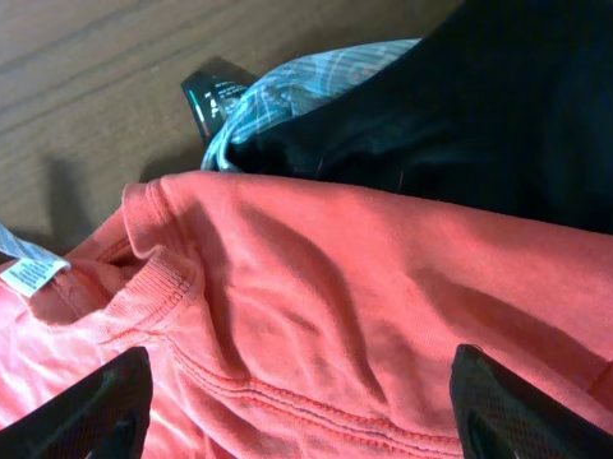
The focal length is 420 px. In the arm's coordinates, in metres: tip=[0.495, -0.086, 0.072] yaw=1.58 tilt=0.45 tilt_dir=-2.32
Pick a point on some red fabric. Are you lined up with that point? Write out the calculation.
Red fabric: pixel (300, 292)
Spot straight below the gripper: (350, 308)
Gap right in the picture ≈ -0.017 m
Gap up in the picture ≈ 0.006 m
Picture right, in the arm's axes = (cos(yaw), sin(yaw)) = (cos(1.58), sin(1.58)) = (-0.009, 1.000)
Picture up, in the arm's axes = (-sin(yaw), cos(yaw)) = (-1.000, -0.009)
Move = gap right × picture right + gap up × picture up = -0.017 × (-0.009, 1.000) + 0.006 × (-1.000, -0.009) = (-0.006, -0.017) m
Goal = tip + move = (0.495, -0.086) + (-0.006, -0.017) = (0.489, -0.103) m
Distance to move = √((-0.006)² + (-0.017)²) = 0.018 m
Lined up (within 0.02 m)? 0.018 < 0.02, so yes
